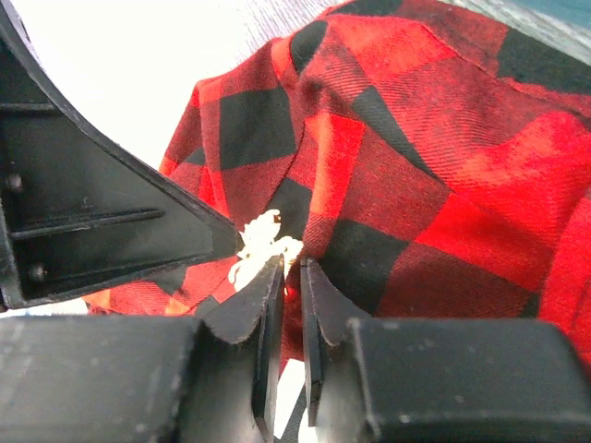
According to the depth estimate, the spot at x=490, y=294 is 10.4 cm from the camera.
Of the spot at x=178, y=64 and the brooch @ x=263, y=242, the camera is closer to the brooch @ x=263, y=242.
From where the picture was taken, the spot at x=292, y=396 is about 13.6 cm away.
